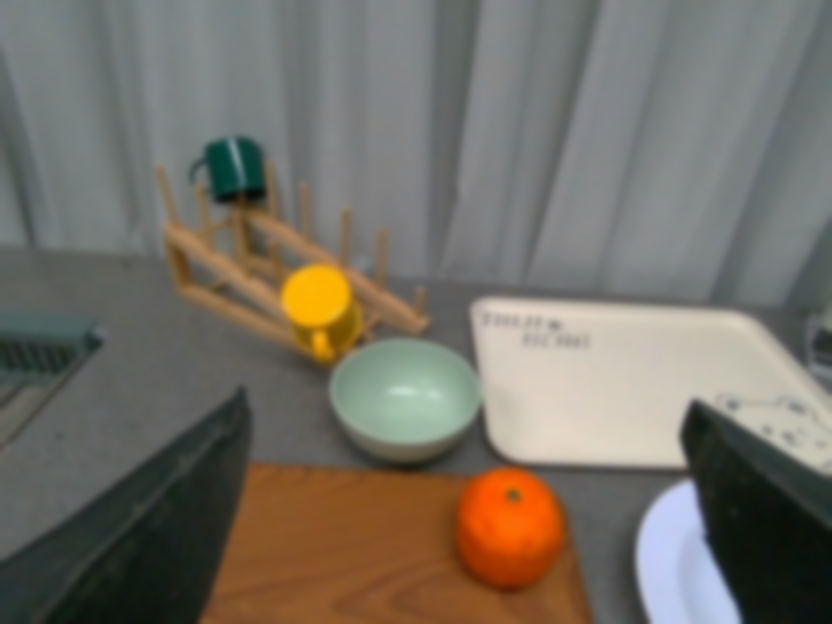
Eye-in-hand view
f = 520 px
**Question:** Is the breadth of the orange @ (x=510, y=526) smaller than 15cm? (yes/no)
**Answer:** yes

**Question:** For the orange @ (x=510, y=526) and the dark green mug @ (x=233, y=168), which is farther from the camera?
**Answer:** Farther: the dark green mug

